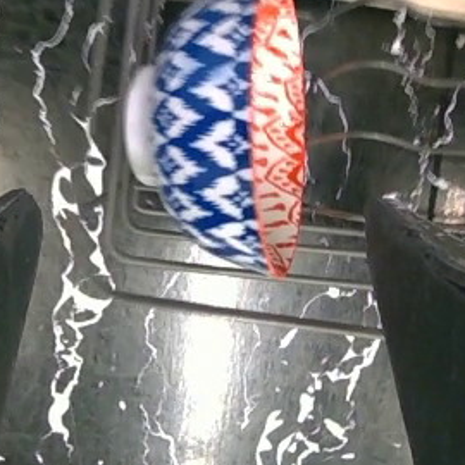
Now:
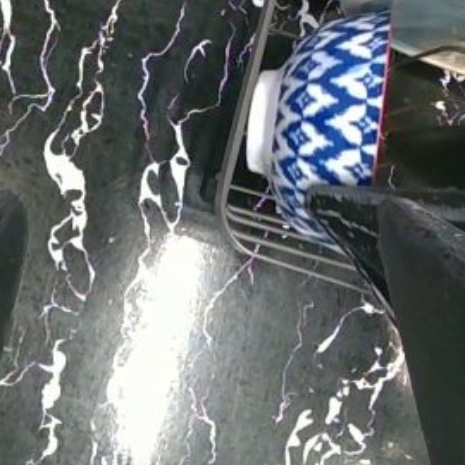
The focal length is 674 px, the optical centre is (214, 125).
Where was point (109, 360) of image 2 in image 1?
[46, 388]
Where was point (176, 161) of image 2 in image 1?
[89, 162]
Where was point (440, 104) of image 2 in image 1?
[395, 48]
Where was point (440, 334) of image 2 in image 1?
on the gripper
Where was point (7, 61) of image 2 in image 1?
out of view
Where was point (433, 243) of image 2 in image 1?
on the gripper
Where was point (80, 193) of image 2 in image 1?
out of view
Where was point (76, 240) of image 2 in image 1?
out of view
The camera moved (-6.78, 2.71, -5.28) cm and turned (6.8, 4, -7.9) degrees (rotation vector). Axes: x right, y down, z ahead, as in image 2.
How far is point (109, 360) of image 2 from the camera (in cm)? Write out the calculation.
In image 1: (46, 388)
Lens distortion: small
With the camera's turn undone = (46, 388) rotated by (-6.8, -4, 7.9) degrees = (-59, 461)
Parallax in x = -59 − 109 = -168 px
Pixels from centre = -59 − 214 = -273 px
Depth = (focal length × move right − pixels from centre × move ahead) / parallax = (674 × (-6.78) − (-273) × (-5.28)) / (-168) = (-4569.72 − 1441.44) / (-168) = -6011.16 / (-168) = 35.8 cm
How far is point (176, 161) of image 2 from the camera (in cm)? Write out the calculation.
In image 1: (89, 162)
Lens distortion: small
With the camera's turn undone = (89, 162) rotated by (-6.8, -4, 7.9) degrees = (28, 223)
Parallax in x = 28 − 176 = -148 px
Pixels from centre = 28 − 214 = -186 px
Depth = (focal length × move right − pixels from centre × move ahead) / parallax = (674 × (-6.78) − (-186) × (-5.28)) / (-148) = (-4569.72 − 982.08) / (-148) = -5551.8 / (-148) = 37.5 cm
